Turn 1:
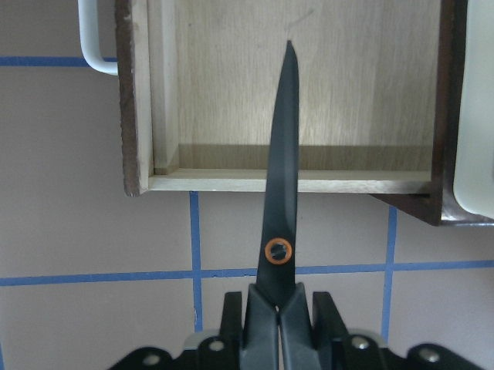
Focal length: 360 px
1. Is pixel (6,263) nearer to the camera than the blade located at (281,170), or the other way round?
the blade located at (281,170)
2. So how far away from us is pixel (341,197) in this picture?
425 millimetres
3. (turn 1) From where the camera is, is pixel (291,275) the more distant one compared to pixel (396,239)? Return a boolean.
false
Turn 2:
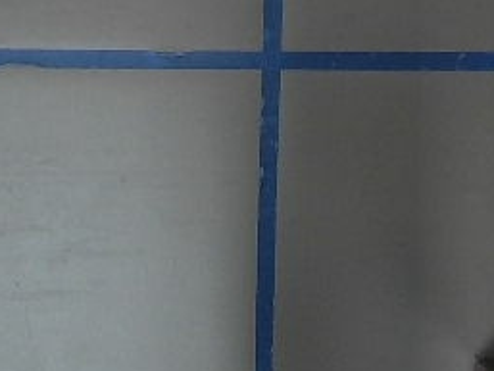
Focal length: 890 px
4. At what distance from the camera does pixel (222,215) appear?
487 millimetres
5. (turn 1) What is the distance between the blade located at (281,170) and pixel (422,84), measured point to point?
196 millimetres
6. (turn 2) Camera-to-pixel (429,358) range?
505 millimetres
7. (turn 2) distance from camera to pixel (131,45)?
471 millimetres
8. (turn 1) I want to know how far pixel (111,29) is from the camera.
371 millimetres
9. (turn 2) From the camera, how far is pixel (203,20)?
472 millimetres
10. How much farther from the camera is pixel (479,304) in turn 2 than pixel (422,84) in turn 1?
226 millimetres
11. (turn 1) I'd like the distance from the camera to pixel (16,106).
377 millimetres
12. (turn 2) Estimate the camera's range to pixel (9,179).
477 millimetres
